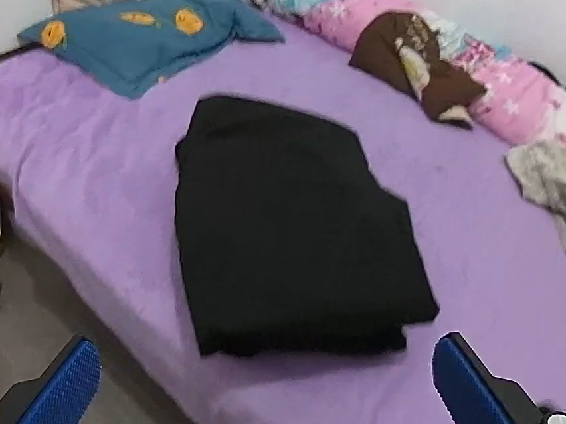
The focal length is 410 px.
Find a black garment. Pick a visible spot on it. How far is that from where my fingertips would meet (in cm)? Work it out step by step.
Where the fingertips would meet: pixel (260, 342), depth ~ 13.1 cm
Black garment: pixel (296, 249), depth ~ 48.1 cm
Ahead = object depth - fingertip depth = 48.1 - 13.1 = 35.0 cm
Right of the fingertips ~ 4.1 cm
Down from the fingertips ~ -1.8 cm
Total distance = sqrt(ahead**2 + right**2 + down**2) = sqrt(35.0**2 + 4.1**2 + (-1.8)**2) = 35.3 cm
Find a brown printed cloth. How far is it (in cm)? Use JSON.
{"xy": [396, 48], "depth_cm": 113.9}
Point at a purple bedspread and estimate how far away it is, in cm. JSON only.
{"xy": [86, 162], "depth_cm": 73.2}
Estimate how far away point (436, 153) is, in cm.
91.4
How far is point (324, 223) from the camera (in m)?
0.505
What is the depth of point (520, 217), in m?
0.815
